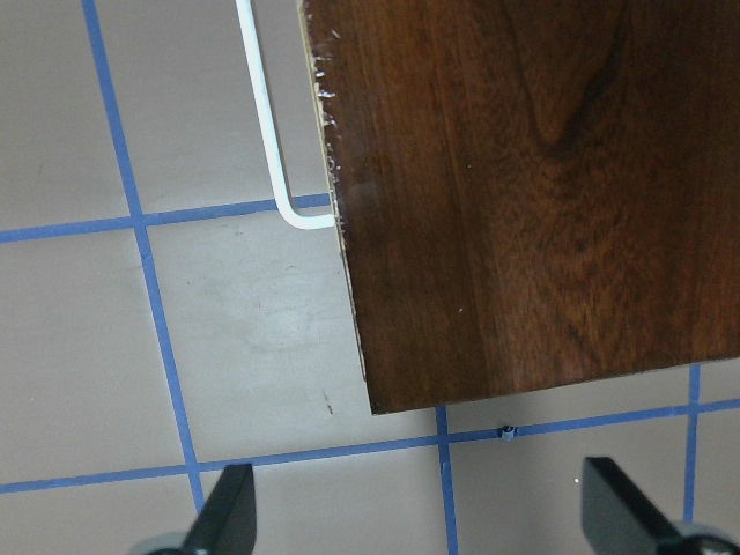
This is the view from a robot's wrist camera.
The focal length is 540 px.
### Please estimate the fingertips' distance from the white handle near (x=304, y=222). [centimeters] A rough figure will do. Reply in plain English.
Measured from the fingertips, the white handle near (x=304, y=222) is 17 centimeters away.

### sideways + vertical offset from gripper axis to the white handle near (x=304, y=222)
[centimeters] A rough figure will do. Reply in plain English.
The sideways and vertical offset from the gripper's axis to the white handle near (x=304, y=222) is 5 centimeters left and 7 centimeters up.

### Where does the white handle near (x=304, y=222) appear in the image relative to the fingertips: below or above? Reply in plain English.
The white handle near (x=304, y=222) appears above the fingertips in the image.

